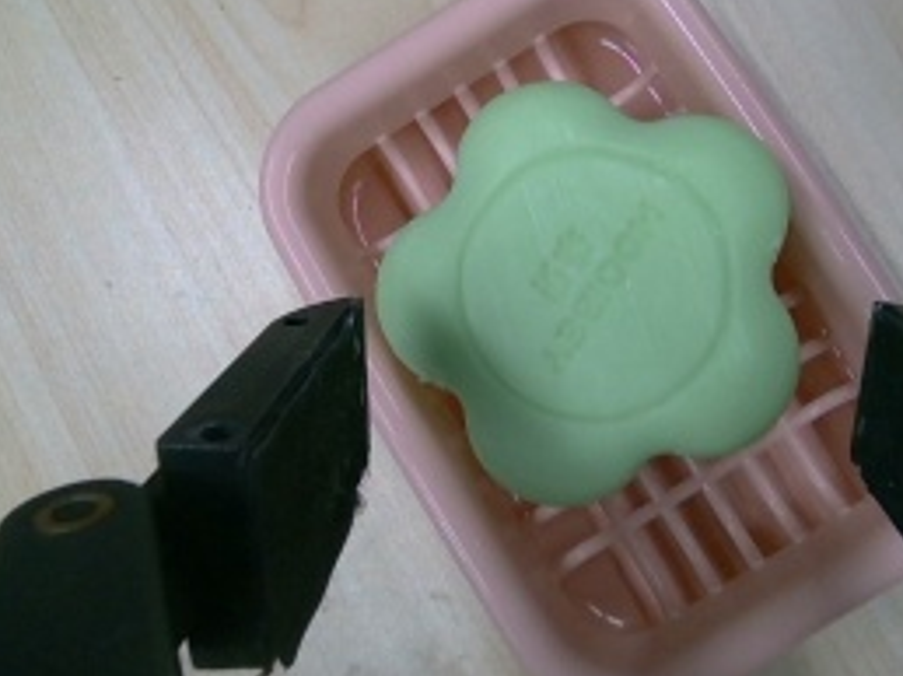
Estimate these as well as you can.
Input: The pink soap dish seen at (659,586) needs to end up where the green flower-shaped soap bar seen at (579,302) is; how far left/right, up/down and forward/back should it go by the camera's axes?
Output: 1.7 cm left, then 5.4 cm up, then 3.5 cm back.
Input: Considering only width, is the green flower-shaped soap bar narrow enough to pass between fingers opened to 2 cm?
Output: No.
